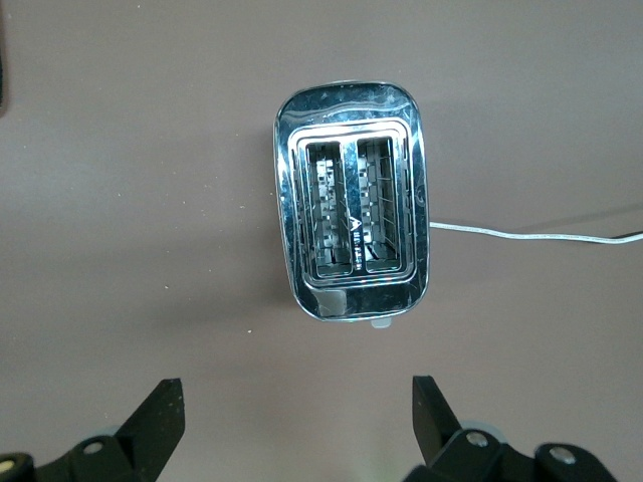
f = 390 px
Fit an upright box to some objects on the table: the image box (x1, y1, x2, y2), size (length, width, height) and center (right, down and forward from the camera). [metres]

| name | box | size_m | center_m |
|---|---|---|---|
| silver toaster | [274, 81, 429, 325] | [0.243, 0.151, 0.181] | [0.032, -0.049, 0.487] |

